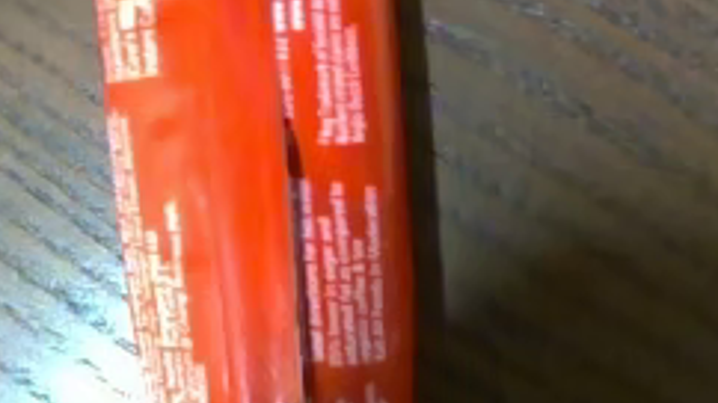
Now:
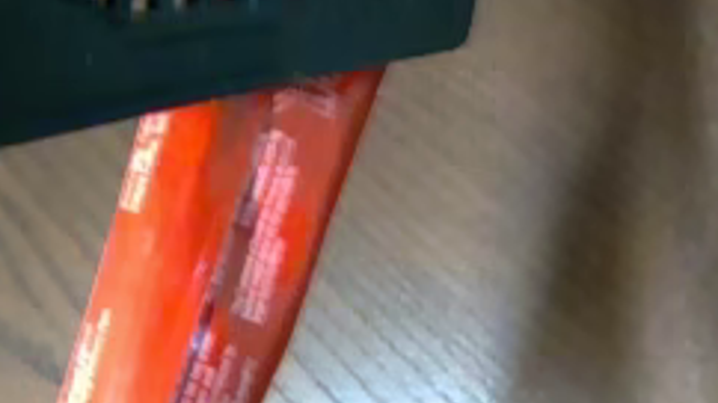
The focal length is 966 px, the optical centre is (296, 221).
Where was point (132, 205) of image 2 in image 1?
moved
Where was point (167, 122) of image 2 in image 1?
moved
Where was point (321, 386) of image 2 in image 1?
out of view
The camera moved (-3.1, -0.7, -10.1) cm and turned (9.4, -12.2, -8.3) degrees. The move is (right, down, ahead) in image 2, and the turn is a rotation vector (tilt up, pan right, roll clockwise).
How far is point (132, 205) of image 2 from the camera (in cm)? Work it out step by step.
Same point in image 1: it moved, so can't triangulate
Depth by eye ≈ 11.2 cm
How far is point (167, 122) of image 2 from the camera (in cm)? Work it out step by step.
Same point in image 1: it moved, so can't triangulate
Depth by eye ≈ 11.0 cm
